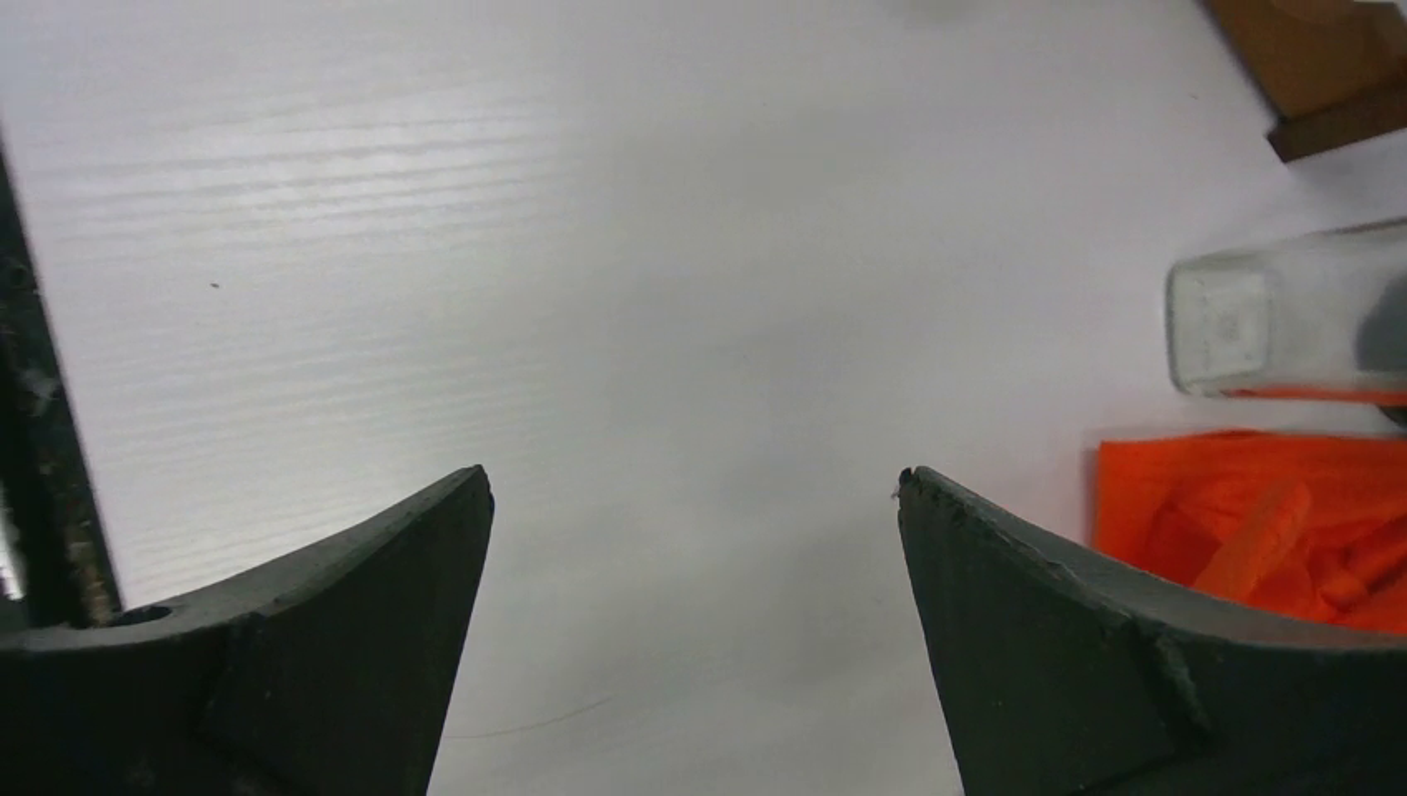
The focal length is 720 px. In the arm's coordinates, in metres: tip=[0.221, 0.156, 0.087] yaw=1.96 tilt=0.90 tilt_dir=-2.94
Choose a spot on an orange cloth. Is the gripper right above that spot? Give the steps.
Orange cloth: pixel (1253, 514)
Spot straight below the gripper: (636, 451)
Offset right in the image ≈ 0.167 m
Offset up in the image ≈ -0.017 m
Image right, in the arm's axes = (cos(yaw), sin(yaw)) = (cos(1.96), sin(1.96)) = (-0.379, 0.925)
Image up, in the arm's axes = (-sin(yaw), cos(yaw)) = (-0.925, -0.379)
Move = offset right × image right + offset up × image up = 0.167 × (-0.379, 0.925) + (-0.017) × (-0.925, -0.379) = (-0.048, 0.161) m
Target = tip + move = (0.221, 0.156) + (-0.048, 0.161) = (0.173, 0.317) m
Distance to move = √((-0.048)² + 0.161²) = 0.168 m
Lined up (within 0.02 m)? 0.168 ≥ 0.02, so no
